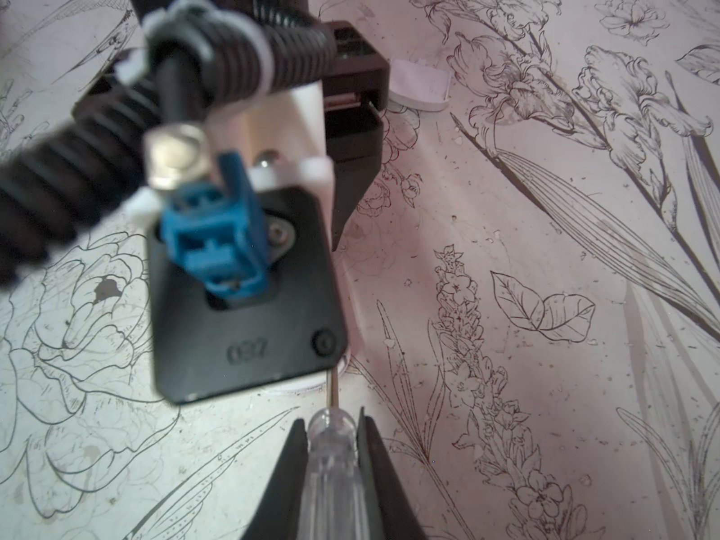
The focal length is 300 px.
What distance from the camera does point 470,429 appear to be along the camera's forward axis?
6.91 inches

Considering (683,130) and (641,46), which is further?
(641,46)

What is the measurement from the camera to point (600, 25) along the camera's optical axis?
0.29 m

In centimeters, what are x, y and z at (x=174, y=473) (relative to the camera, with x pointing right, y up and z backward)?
(-9.5, -9.7, -14.9)

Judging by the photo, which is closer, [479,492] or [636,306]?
[479,492]

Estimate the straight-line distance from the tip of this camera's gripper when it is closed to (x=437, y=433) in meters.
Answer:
0.10

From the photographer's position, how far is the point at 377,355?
17.9cm

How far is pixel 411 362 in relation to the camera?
0.18 meters

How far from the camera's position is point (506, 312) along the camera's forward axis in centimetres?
19.8

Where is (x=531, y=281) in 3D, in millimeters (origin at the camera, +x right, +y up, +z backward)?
(108, -7, -206)

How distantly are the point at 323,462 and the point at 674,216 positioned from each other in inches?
11.41

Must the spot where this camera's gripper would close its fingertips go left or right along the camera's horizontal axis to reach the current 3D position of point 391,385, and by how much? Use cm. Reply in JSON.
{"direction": "right", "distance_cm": 2.7}

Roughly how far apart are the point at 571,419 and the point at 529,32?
28.5 cm

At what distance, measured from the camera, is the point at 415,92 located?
23.6cm

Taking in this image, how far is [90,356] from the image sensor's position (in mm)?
157

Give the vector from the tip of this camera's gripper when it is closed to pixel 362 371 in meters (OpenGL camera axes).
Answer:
(0.011, -0.006, -0.081)

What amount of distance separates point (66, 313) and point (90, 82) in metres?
0.16

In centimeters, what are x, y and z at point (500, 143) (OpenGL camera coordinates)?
(10.2, 8.8, -23.5)

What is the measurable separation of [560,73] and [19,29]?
0.43 meters

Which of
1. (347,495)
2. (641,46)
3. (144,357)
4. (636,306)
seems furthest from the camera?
(641,46)

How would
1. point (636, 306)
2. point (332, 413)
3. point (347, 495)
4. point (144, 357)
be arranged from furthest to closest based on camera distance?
point (636, 306)
point (144, 357)
point (332, 413)
point (347, 495)

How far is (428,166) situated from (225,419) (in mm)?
197

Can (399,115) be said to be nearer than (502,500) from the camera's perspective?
No

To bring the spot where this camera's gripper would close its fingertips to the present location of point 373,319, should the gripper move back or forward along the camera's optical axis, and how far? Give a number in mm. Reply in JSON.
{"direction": "forward", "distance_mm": 90}

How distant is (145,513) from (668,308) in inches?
12.63

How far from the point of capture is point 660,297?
21.5 cm

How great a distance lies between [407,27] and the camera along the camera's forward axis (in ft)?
0.85
